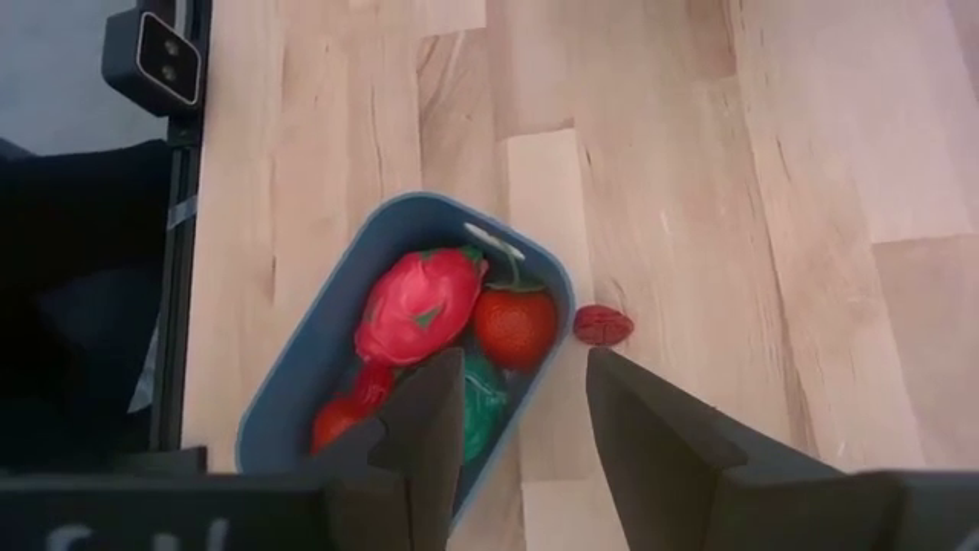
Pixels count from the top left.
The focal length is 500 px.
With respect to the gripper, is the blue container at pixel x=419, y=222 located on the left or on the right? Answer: left
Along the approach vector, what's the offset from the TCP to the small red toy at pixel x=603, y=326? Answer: approx. 13.3 cm
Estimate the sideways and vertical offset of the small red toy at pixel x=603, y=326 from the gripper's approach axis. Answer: 4.9 cm to the right; 5.7 cm down
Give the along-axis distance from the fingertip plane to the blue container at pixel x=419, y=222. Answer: approx. 14.4 cm
